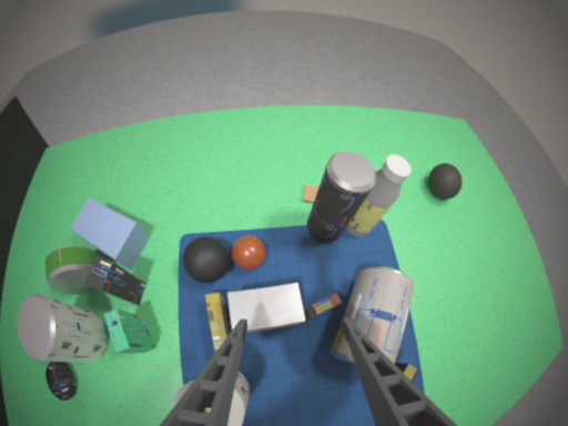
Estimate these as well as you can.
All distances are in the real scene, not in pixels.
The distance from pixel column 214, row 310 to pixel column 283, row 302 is 8.1 cm.
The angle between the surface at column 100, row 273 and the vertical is 90 degrees.
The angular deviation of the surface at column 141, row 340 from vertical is 0 degrees.
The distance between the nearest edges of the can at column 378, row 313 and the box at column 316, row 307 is 1.8 cm.
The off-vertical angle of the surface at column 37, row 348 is 89 degrees.
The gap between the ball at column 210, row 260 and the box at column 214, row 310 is 1.5 cm.
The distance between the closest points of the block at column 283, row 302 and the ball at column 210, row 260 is 2.9 cm.
